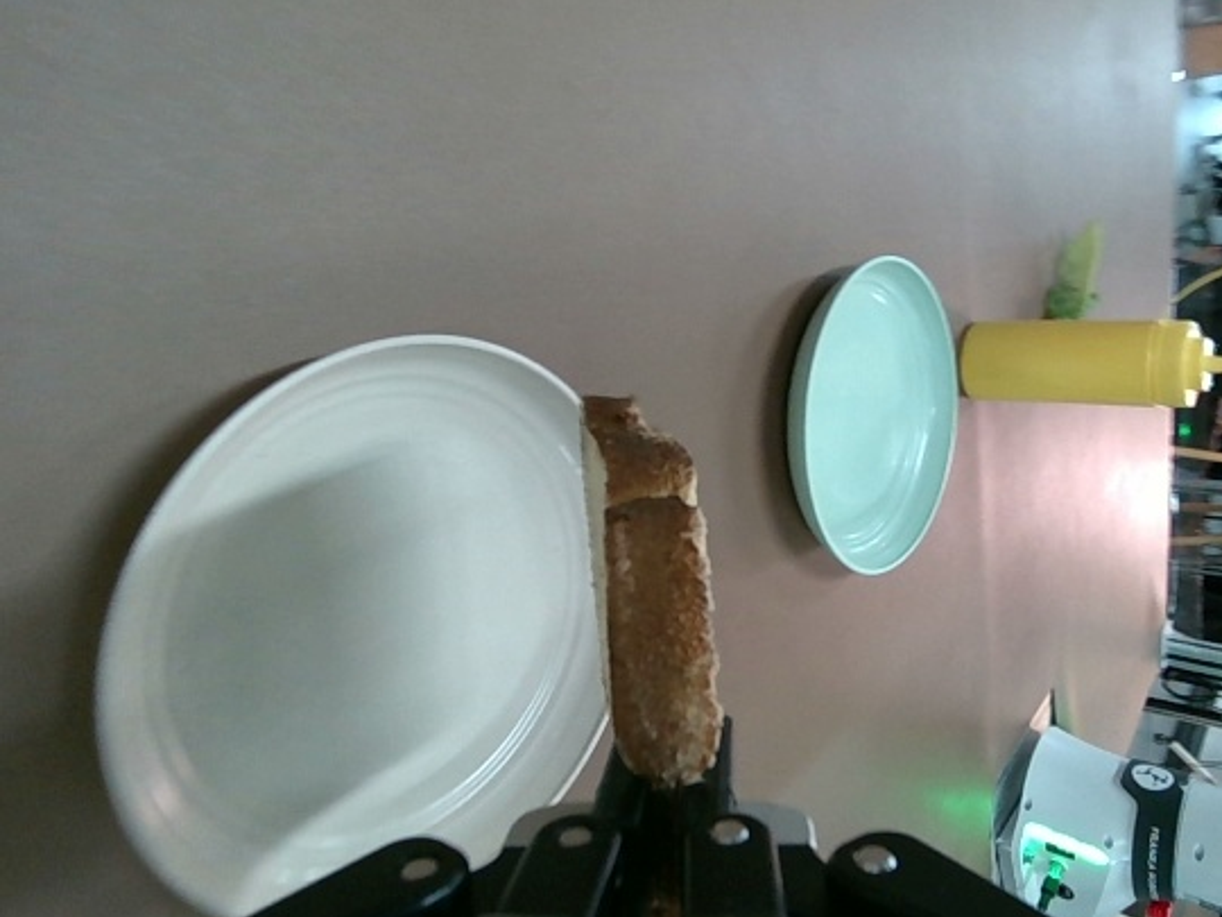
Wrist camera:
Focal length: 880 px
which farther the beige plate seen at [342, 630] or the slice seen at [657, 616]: the beige plate
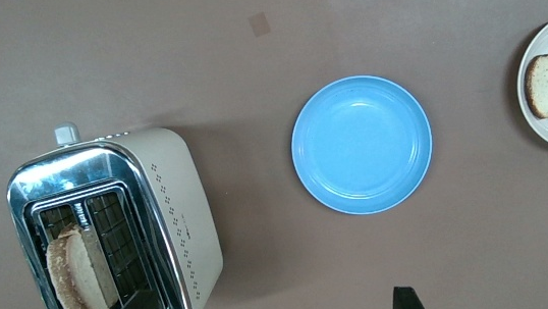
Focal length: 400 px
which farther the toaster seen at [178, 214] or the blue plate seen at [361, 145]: the blue plate
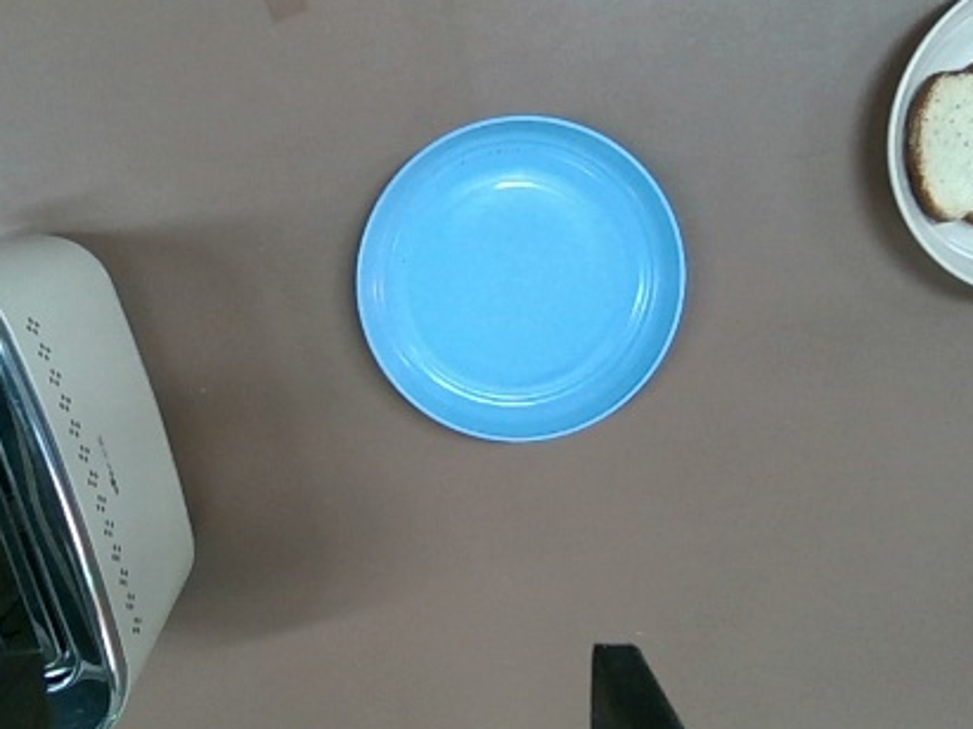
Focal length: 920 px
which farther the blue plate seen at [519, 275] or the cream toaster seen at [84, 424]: the blue plate
